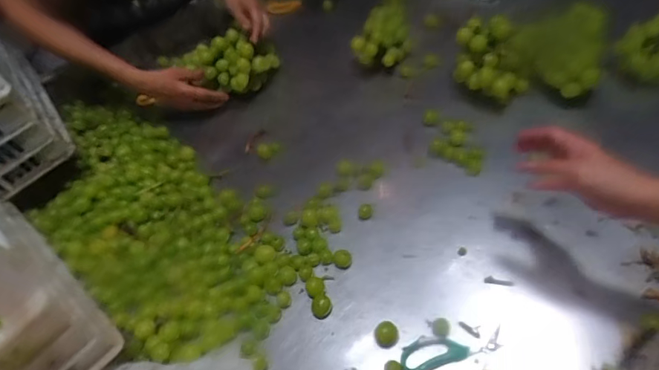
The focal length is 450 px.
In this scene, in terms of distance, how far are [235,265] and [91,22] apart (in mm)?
534

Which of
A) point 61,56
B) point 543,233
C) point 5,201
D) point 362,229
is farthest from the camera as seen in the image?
point 61,56

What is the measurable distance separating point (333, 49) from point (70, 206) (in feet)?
2.064

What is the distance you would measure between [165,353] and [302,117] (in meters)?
0.445

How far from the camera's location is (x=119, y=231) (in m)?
0.741

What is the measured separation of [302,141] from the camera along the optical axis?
813mm

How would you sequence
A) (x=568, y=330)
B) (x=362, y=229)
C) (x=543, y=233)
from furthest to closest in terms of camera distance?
(x=362, y=229) → (x=543, y=233) → (x=568, y=330)

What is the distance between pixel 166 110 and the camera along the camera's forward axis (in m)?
0.901

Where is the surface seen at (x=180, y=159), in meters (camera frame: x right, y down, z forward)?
(-0.267, -0.046, 0.814)

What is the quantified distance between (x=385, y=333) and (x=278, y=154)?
373 millimetres

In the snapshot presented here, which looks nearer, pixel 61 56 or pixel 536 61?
pixel 536 61

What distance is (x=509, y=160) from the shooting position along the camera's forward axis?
669 mm

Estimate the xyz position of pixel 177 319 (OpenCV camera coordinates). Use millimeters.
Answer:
(-214, 191, 648)

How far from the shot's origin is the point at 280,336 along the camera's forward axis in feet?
2.015

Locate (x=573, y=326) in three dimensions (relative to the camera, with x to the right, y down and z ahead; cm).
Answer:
(29.3, 17.0, 52.8)

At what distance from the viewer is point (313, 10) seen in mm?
1074

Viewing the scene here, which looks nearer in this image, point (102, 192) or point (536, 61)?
point (536, 61)

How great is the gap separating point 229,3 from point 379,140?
41.4 cm

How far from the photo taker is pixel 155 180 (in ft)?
2.486

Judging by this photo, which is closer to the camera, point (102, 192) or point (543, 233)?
point (543, 233)

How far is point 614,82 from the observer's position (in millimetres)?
678

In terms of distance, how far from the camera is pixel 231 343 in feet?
1.983

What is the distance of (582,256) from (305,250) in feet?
1.236
